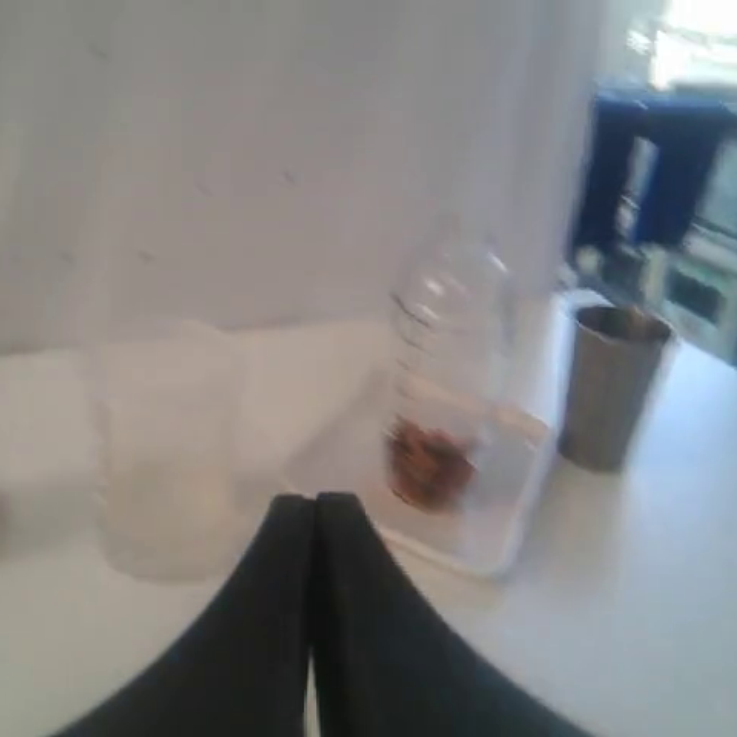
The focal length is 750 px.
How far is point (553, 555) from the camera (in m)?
0.54
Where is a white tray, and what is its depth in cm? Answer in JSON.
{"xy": [473, 538], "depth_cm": 54.3}
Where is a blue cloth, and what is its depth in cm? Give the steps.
Pixel: (688, 129)
Edges: (676, 247), (688, 98)
Apparent size = √((688 − 676)² + (247 − 98)²) = 149 px
Actual size ≈ 32.8 cm
Distance from the camera = focal length × actual size ÷ apparent size = 750 × 32.8 ÷ 149 = 165.1 cm
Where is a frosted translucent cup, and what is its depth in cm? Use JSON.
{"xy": [161, 387], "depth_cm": 43.2}
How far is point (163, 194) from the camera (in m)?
0.70
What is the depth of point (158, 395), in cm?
42.5
